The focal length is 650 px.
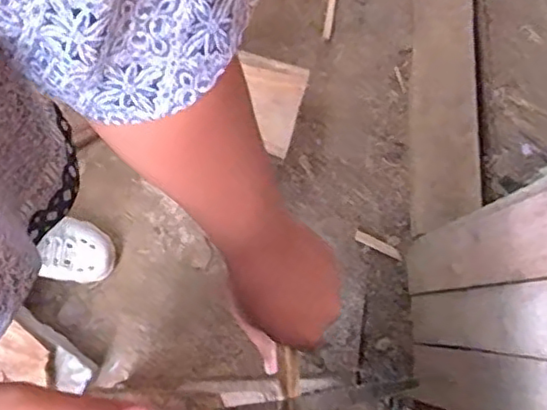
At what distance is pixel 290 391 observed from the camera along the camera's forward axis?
1.701 ft

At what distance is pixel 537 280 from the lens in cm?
74.7

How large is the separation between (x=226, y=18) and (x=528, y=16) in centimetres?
139.7

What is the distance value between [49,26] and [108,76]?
4.1 centimetres

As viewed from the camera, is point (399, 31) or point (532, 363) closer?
point (532, 363)

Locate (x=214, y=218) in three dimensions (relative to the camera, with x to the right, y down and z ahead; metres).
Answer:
(-0.037, 0.009, 0.409)

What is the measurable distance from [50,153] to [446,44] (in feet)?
3.391

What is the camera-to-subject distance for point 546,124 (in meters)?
1.448

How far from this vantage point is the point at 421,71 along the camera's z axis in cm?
135.5

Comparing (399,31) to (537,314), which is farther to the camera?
(399,31)

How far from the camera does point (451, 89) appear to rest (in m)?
1.340

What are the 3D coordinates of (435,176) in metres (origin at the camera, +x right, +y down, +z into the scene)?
(0.321, -0.057, 1.306)

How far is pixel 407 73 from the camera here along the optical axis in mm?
1354

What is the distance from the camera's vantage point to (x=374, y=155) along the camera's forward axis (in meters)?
1.342

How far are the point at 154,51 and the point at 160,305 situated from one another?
1.008 meters

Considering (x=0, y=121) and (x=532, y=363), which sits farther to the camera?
(x=532, y=363)

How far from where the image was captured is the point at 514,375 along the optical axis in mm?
817

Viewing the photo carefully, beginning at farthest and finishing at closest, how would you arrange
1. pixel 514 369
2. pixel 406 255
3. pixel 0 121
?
pixel 406 255, pixel 514 369, pixel 0 121

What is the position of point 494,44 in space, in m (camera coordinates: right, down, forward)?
(0.494, -0.360, 1.477)

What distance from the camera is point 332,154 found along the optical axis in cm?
134.8

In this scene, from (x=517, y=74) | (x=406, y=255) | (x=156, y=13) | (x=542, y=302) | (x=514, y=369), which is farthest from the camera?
(x=517, y=74)

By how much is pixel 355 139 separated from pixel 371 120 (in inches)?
2.03

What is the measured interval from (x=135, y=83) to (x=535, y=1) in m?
1.445
